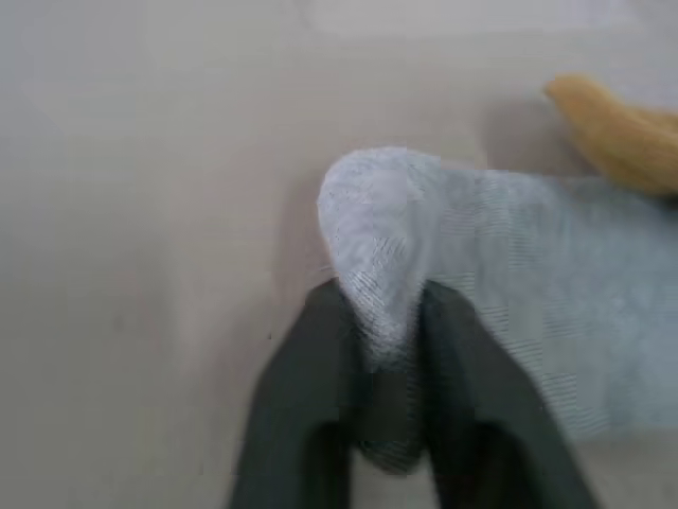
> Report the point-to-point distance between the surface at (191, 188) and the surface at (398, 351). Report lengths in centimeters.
about 7.4 cm
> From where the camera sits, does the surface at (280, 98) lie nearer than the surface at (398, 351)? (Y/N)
N
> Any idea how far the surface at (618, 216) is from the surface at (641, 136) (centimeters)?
about 2.5 cm
